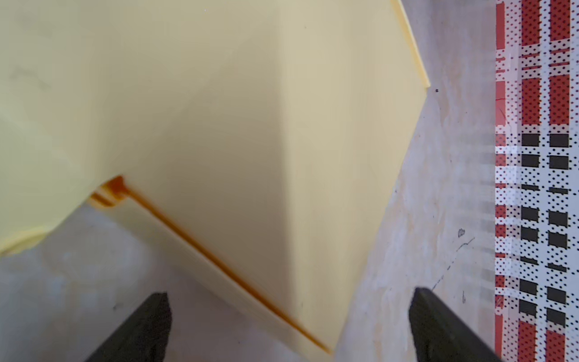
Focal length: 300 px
> Tell me how far into the scene the surface at (21, 292) sits, measured from the camera. A rough figure will do.
4 inches.
> From this vantage point, how far off is the surface at (302, 6)? A rough figure will do.
4 inches.
> is the surface at (445, 213) nearer to camera compared to the paper box at pixel (177, 64)
No.
> Which one's nearer, the surface at (515, 308) or the surface at (454, 24)?
The surface at (454, 24).
> In terms of depth, which comes first from the camera: the surface at (488, 358) or the surface at (490, 107)?
The surface at (488, 358).
